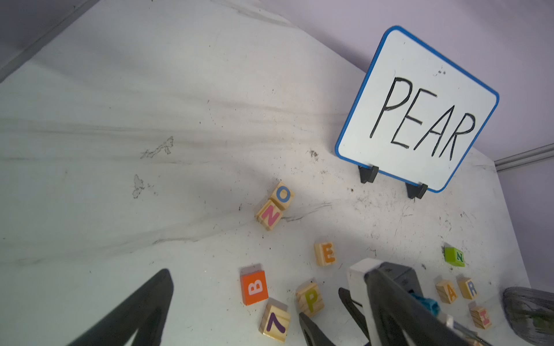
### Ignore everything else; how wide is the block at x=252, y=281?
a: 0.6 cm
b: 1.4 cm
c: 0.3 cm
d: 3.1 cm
d

